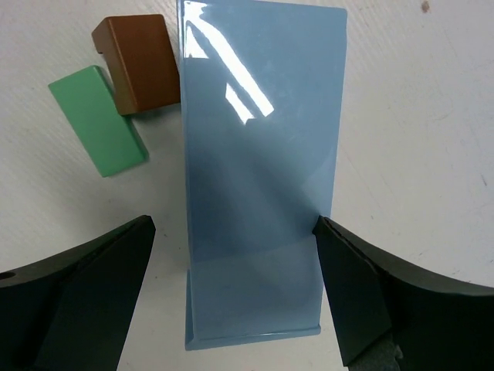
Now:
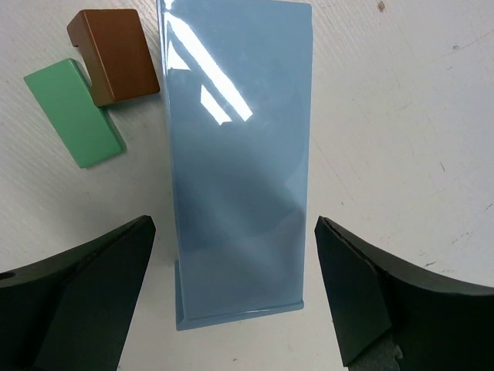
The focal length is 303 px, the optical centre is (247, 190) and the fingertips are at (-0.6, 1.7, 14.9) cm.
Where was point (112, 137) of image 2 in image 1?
[134, 144]
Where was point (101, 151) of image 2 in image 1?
[123, 159]
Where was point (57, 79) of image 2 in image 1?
[81, 86]
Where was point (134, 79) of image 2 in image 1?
[159, 87]
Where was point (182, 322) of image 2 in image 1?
[192, 342]
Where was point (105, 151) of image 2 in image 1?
[127, 159]
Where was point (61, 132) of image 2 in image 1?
[83, 139]
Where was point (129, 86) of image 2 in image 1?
[153, 94]
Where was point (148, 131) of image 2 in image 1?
[172, 140]
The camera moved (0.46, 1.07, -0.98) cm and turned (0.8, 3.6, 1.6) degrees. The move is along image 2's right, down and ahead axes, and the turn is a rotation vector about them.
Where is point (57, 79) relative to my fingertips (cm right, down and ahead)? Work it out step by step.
Match in image 1: (81, 86)
Lens distortion: small
Corrected for the turn = (81, 86) rotated by (-0.8, -3.6, -1.6) degrees = (53, 92)
Shift in y = 92 - 79 = 13 px
Pixels from centre = 92 - 190 = -98 px
Depth = (focal length * move down - pixels from centre * move ahead) / shift = (303 * 1.07 - (-98) * (-0.98)) / 13 = (324.21 - 96.04) / 13 = 228.17 / 13 = 17.6 cm
Right of the camera ~ -11.2 cm
Down from the camera ~ -6.5 cm
From the fingertips = (right, down, depth) - fingertips = (-11.2, -6.5, 17.6) - (-0.6, 1.7, 14.9) = (-10.6, -8.2, 2.7) cm
Between the fingers? no
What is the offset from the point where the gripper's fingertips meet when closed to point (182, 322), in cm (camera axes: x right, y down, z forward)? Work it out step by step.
Match in image 1: (192, 342)
Lens distortion: small
Corrected for the turn = (192, 342) rotated by (-0.8, -3.6, -1.6) degrees = (176, 351)
Shift in y = 351 - 322 = 29 px
Pixels from centre = 351 - 190 = 161 px
Depth = (focal length * move down - pixels from centre * move ahead) / shift = (303 * 1.07 - 161 * (-0.98)) / 29 = (324.21 - (-157.78)) / 29 = 481.99 / 29 = 16.6 cm
Right of the camera = (x - centre x) * depth / focal length = (182 - 247) * 16.6 / 303 = -3.6 cm
Down from the camera = (y - centre y) * depth / focal length = (322 - 190) * 16.6 / 303 = 7.2 cm
From the fingertips = (right, down, depth) - fingertips = (-3.6, 7.2, 16.6) - (-0.6, 1.7, 14.9) = (-3.0, 5.5, 1.7) cm
Between the fingers? no
